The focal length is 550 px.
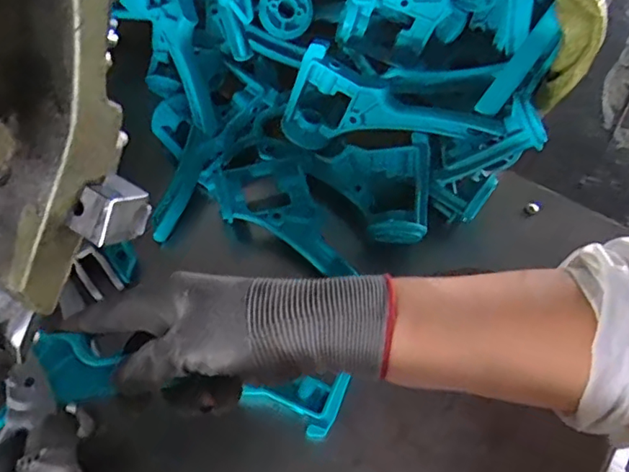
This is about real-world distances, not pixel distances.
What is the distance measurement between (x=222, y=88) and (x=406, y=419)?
341mm

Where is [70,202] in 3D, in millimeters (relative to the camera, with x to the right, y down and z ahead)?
(-91, -13, 204)

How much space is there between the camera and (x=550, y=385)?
0.293m

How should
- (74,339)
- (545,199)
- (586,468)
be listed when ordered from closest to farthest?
(74,339), (586,468), (545,199)

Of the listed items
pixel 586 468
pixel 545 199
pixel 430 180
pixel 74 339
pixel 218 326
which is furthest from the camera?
pixel 545 199

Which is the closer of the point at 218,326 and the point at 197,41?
the point at 218,326

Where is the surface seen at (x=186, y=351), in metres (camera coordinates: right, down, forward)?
(-0.064, 0.057, 0.271)

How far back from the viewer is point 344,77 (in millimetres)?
427

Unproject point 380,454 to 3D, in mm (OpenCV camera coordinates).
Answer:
(45, 150, 372)

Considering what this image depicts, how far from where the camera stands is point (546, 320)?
29.2 cm

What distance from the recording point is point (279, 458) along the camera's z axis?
367 millimetres

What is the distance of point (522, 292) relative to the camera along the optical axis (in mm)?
305

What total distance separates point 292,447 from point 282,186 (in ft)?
0.667

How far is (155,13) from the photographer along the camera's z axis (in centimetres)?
48.0

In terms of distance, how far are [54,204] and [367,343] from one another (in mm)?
162

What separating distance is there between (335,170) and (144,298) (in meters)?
0.214

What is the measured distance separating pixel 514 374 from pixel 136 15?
1.423ft

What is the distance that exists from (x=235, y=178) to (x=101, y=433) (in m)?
0.214

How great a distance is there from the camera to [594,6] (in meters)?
0.358

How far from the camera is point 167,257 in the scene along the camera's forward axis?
44.8 centimetres

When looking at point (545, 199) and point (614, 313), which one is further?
point (545, 199)

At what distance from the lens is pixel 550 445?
1.202ft

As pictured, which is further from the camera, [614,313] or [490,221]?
[490,221]
